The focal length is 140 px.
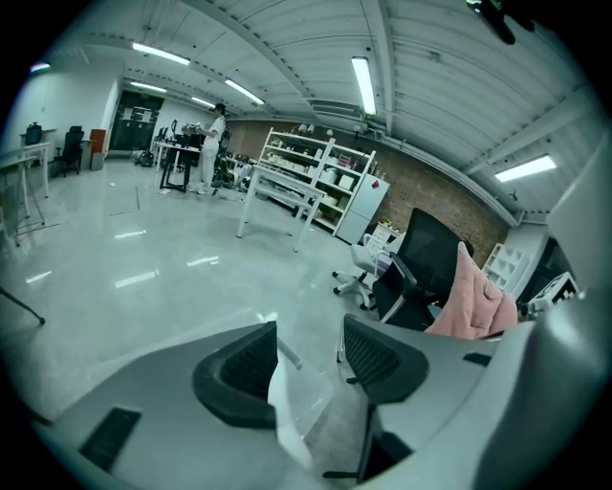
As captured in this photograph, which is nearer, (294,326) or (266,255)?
(294,326)

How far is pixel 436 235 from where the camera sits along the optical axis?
74.6 centimetres

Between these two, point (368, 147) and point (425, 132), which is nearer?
point (425, 132)

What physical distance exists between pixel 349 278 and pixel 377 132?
3.154 m

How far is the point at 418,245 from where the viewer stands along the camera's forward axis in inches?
29.63

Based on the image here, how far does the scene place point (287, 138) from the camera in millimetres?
3321

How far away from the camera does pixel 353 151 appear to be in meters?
2.565

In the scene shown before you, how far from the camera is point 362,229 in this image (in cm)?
285.5

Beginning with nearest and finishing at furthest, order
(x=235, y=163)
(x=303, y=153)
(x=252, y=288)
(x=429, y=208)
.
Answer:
(x=252, y=288), (x=429, y=208), (x=303, y=153), (x=235, y=163)

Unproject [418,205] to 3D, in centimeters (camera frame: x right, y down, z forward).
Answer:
(241.7, -94.7, 270.7)

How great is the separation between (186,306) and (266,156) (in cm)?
441.4

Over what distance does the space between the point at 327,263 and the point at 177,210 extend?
6.754ft

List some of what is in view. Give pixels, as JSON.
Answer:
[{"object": "pillow", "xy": [290, 407]}]

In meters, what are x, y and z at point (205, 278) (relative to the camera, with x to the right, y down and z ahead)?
(-0.718, 0.209, 0.856)

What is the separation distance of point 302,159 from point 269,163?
0.935 m

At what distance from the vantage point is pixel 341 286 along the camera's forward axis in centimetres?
133.9

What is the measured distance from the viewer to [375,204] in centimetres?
264.5

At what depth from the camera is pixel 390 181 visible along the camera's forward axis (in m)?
2.883
